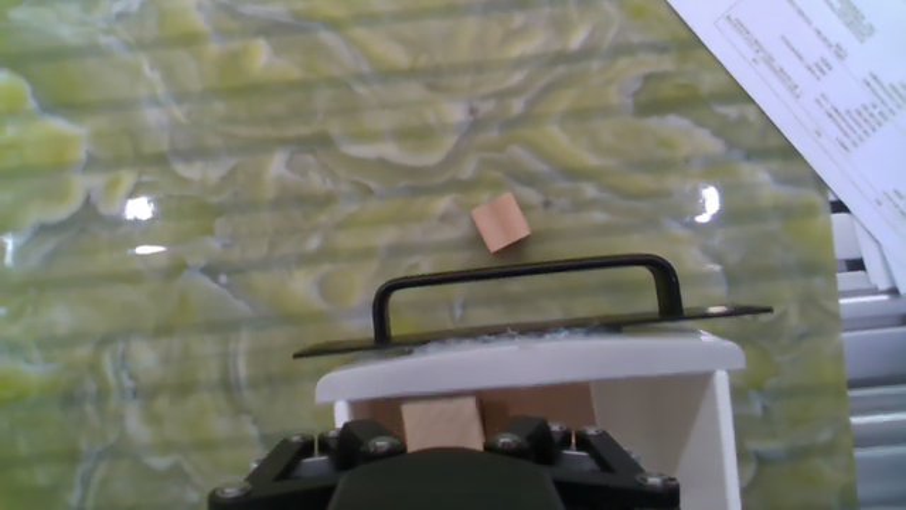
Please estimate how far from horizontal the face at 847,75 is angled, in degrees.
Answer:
3°.
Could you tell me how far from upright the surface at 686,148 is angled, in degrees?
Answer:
90°.
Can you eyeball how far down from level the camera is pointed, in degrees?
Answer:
88°.
